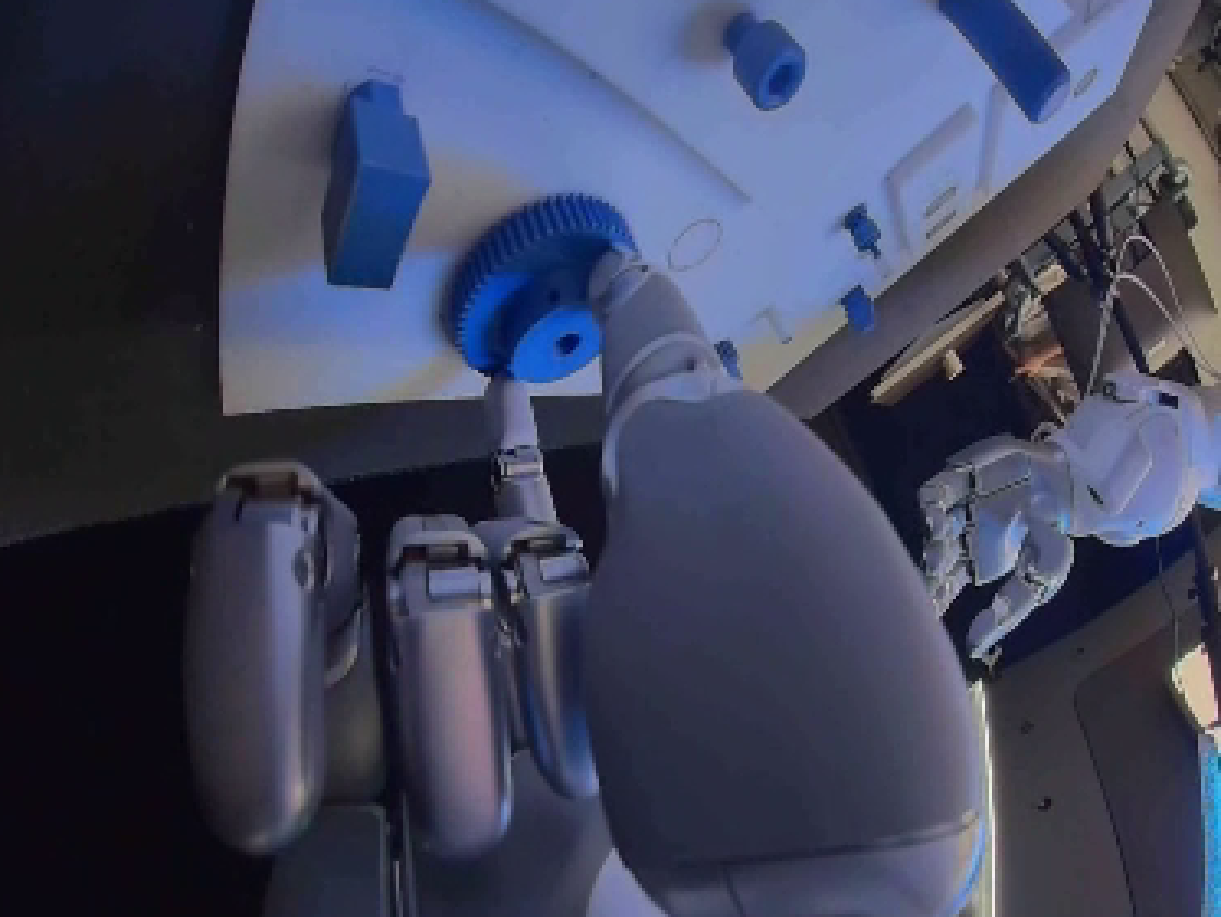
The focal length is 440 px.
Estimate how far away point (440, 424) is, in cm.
17.9
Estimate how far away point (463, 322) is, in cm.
11.3
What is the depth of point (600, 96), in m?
0.088
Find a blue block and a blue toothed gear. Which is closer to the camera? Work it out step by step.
Blue block: at (378, 181), depth ≈ 5.5 cm
Blue toothed gear: at (522, 302), depth ≈ 11.5 cm
Comparison: 5.5 < 11.5
Answer: blue block
